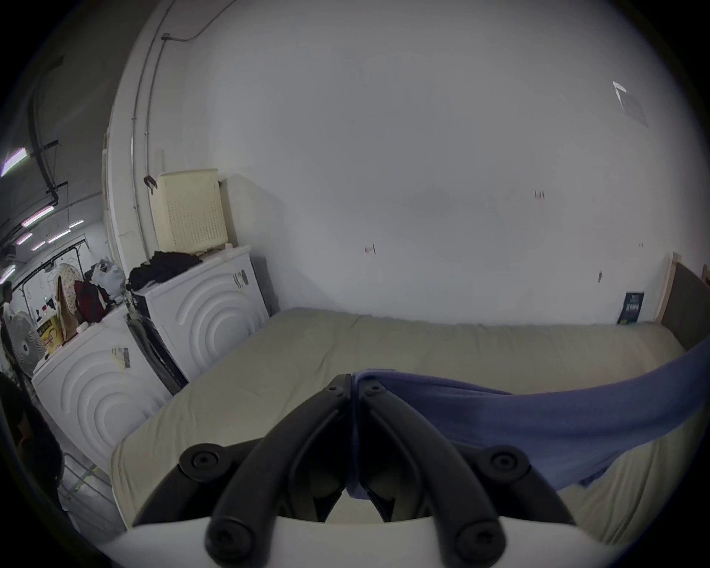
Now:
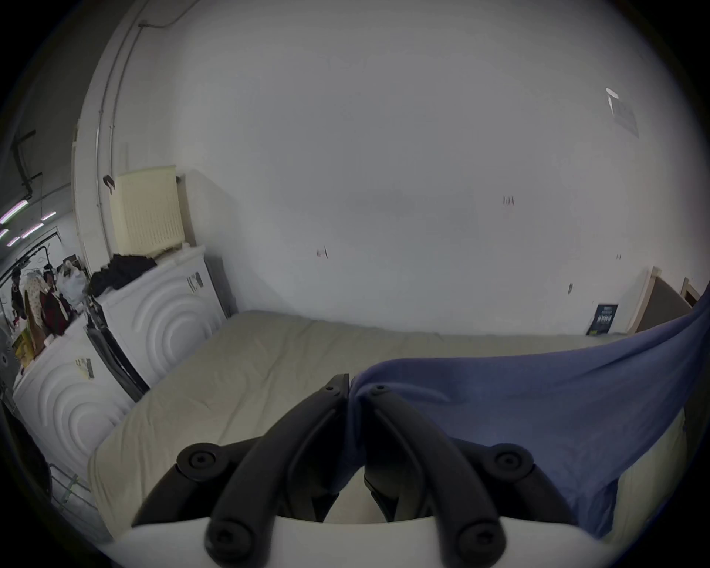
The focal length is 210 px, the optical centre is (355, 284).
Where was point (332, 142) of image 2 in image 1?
[380, 149]
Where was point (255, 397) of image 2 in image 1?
[310, 385]
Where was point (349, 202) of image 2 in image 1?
[396, 204]
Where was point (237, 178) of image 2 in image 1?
[285, 181]
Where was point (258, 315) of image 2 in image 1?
[304, 312]
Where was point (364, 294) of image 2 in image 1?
[409, 292]
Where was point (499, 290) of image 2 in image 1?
[534, 285]
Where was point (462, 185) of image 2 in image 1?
[498, 187]
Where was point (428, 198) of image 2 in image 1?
[469, 199]
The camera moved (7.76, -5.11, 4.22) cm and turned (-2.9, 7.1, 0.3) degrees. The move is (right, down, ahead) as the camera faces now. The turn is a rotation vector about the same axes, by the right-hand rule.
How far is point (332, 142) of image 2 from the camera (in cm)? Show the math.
Same point in image 1: (380, 149)
Lens distortion: too large to triangulate
Depth ≈ 56.8 cm
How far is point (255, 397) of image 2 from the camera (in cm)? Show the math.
Same point in image 1: (310, 385)
Lens distortion: too large to triangulate
Depth ≈ 44.8 cm
